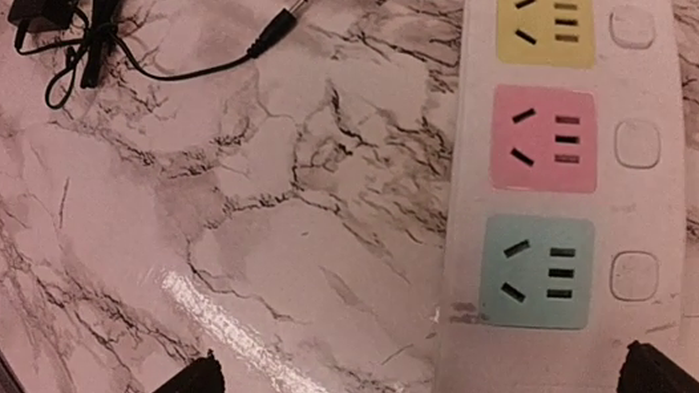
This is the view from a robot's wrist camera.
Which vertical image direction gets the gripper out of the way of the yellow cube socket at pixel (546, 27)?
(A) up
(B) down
(B)
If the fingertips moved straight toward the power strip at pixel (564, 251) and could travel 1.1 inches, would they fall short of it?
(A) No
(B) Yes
(B)
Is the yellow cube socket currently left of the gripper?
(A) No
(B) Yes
(A)
